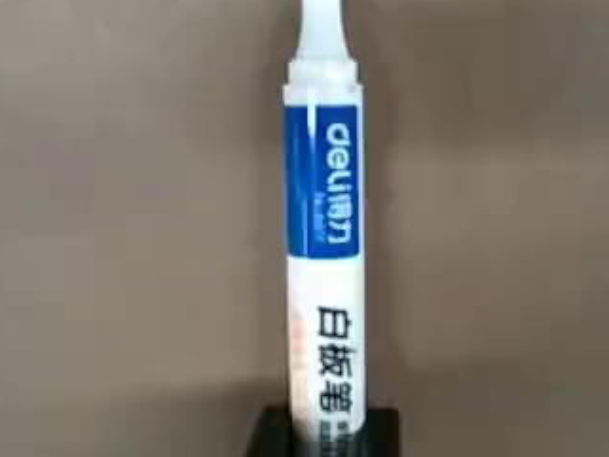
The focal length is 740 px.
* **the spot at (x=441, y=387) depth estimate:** 16.3 cm
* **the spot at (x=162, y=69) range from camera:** 15.1 cm
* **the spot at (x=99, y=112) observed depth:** 15.4 cm
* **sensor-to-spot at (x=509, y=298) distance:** 15.7 cm
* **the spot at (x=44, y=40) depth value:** 15.1 cm
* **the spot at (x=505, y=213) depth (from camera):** 15.3 cm
